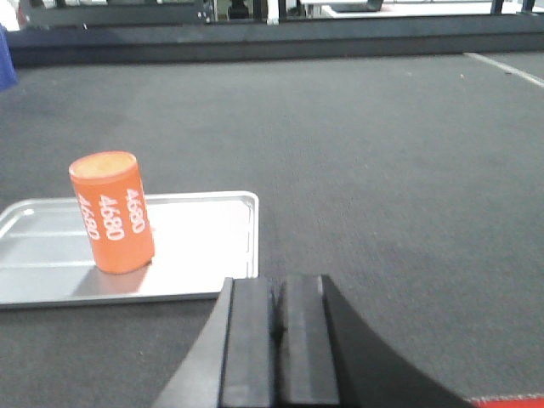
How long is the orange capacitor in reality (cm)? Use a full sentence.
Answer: The estimate for the length of the orange capacitor is 9.2 centimeters.
